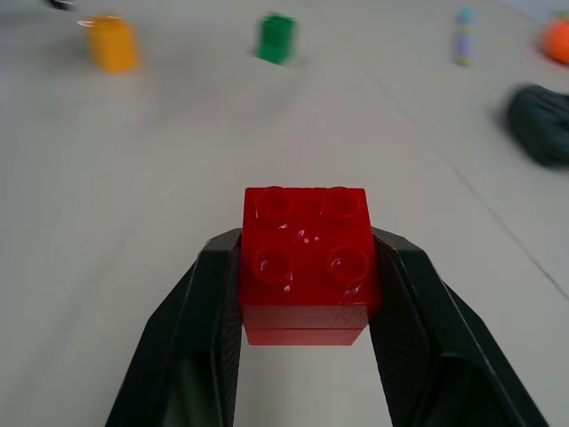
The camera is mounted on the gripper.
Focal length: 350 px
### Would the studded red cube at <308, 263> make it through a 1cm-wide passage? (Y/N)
N.

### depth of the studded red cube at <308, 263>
81mm.

